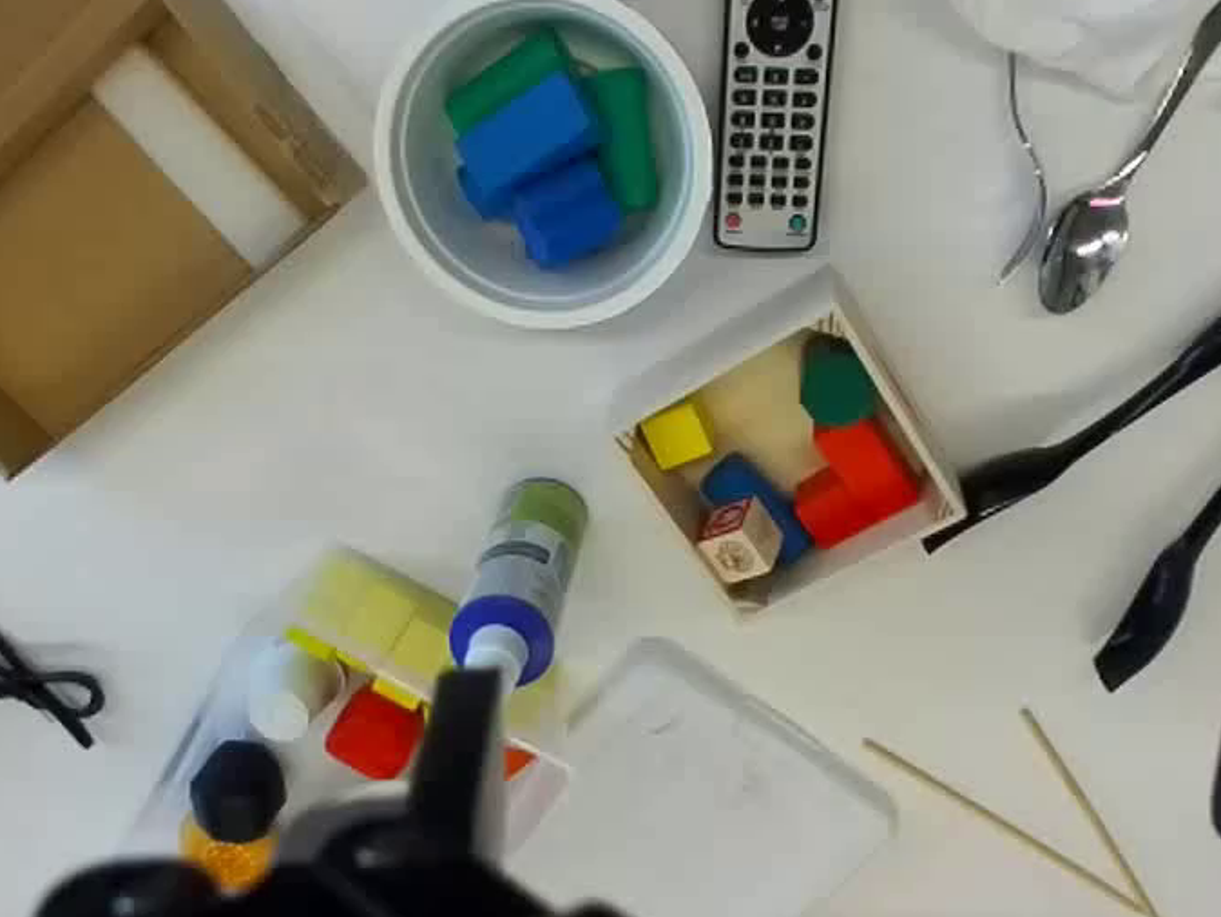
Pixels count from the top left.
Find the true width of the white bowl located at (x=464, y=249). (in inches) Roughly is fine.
6 inches.
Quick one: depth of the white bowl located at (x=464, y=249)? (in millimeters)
674 millimeters.
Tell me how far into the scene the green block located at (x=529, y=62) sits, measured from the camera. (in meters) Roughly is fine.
0.60 meters.
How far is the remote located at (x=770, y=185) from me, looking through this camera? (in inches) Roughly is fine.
26 inches.
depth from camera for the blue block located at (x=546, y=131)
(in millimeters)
594 millimeters.
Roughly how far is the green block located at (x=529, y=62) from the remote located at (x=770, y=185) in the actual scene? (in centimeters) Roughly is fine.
13 centimeters.
